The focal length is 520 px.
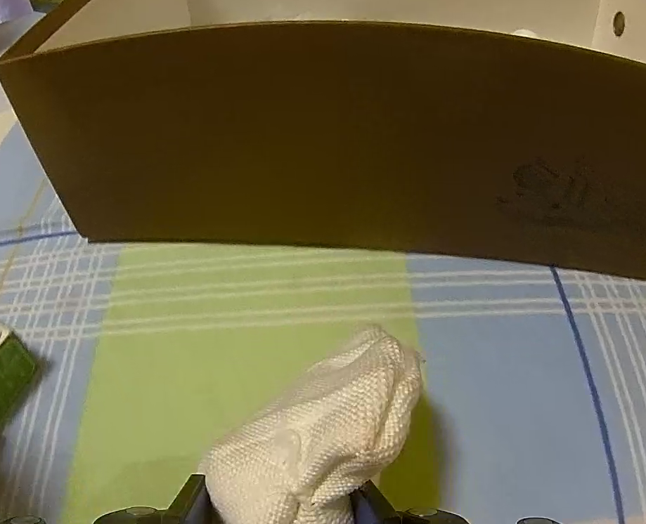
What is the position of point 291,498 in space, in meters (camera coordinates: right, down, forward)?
(-0.006, 0.048, 0.099)

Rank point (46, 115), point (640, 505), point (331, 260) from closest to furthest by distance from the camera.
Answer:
1. point (640, 505)
2. point (46, 115)
3. point (331, 260)

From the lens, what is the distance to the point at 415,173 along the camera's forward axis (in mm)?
214

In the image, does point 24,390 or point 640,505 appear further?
point 24,390

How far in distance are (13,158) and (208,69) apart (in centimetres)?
24.1

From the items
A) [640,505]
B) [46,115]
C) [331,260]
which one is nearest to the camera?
[640,505]

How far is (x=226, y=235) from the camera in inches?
10.20

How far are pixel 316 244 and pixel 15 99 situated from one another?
0.159 metres

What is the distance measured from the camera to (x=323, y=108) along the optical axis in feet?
0.637

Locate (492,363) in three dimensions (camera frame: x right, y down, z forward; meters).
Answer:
(0.073, 0.041, 0.213)

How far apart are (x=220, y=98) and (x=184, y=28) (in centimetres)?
3.3

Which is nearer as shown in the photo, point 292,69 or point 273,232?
point 292,69

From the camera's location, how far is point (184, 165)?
0.226 meters

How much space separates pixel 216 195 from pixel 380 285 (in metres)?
0.086

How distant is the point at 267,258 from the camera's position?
0.256 m

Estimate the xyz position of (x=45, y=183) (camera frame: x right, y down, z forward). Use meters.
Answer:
(-0.181, -0.059, 0.314)

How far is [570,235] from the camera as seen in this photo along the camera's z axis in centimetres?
22.9

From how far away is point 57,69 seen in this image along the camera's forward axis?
0.187 meters

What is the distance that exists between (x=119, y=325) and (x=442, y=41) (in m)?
0.185

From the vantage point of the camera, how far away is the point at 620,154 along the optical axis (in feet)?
0.618

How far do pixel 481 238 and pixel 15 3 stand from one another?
166.2 cm

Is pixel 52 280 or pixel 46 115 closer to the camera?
pixel 46 115

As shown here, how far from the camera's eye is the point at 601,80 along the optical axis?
0.166 metres
